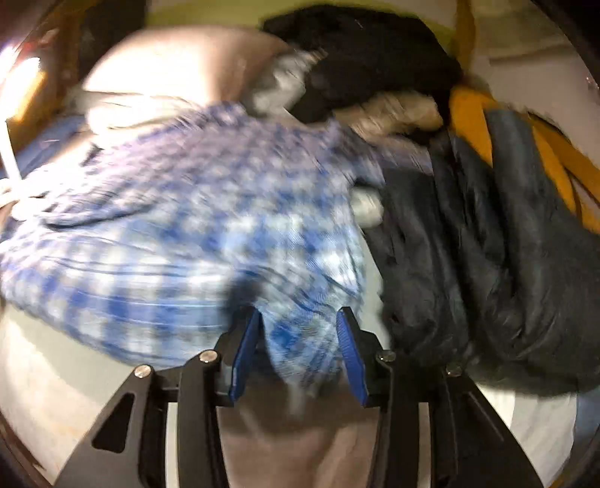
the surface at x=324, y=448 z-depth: 10.0 cm
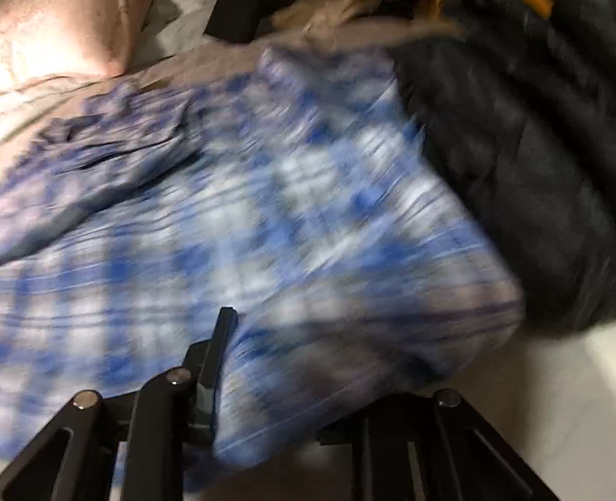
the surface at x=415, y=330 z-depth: 9.0 cm
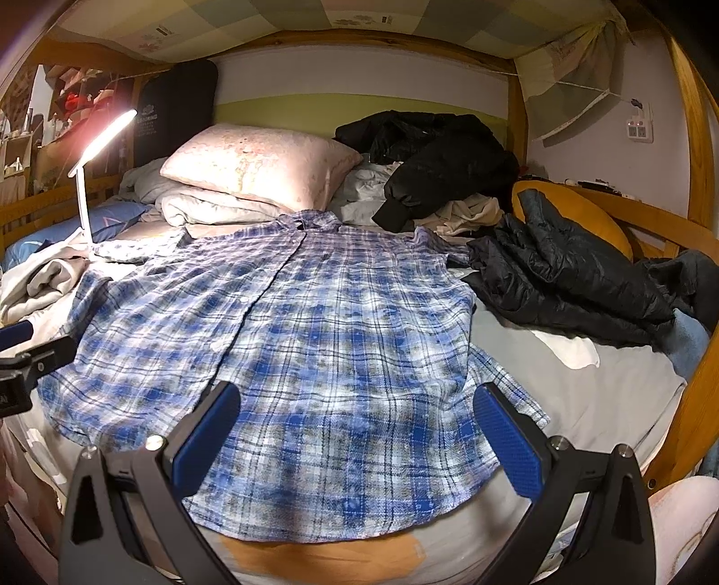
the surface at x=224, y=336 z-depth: 27.0 cm
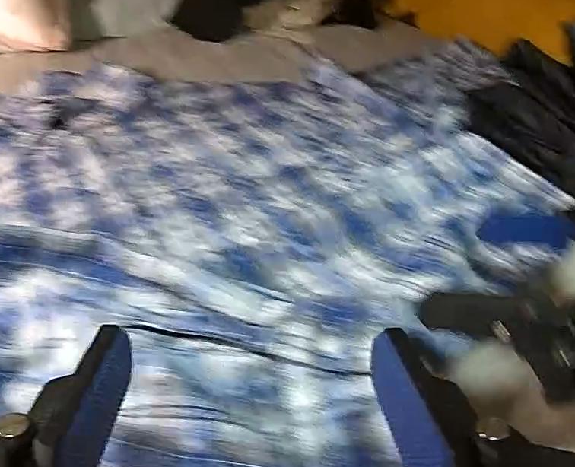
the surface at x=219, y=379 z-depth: 20.9 cm
